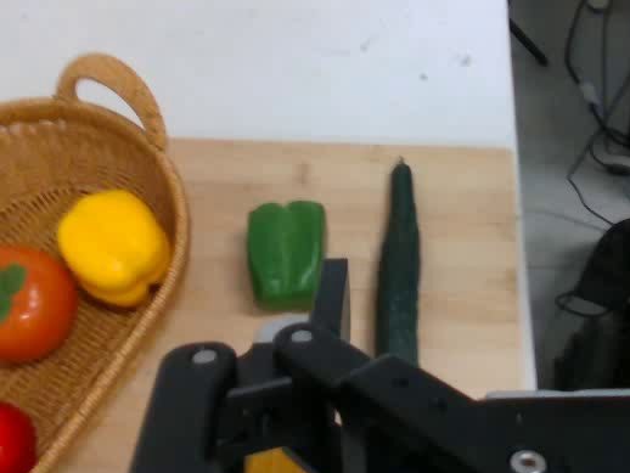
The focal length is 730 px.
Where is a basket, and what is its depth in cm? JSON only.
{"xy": [37, 193], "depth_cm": 63.0}
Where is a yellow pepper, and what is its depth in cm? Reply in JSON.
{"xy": [113, 246], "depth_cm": 54.2}
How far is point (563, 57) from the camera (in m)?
1.493
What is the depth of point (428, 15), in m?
0.753
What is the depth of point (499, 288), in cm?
59.6
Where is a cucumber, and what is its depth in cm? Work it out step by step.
Pixel: (398, 268)
Endpoints: (379, 262), (420, 263)
Size in pixels = √((420 - 379)² + (263 - 262)²) = 41 px
Real size ≈ 3.3 cm
Distance from the camera = focal length · real size / size in pixels = 730 · 3.3 / 41 = 58.8 cm
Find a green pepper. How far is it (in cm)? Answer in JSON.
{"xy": [286, 252], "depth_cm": 55.4}
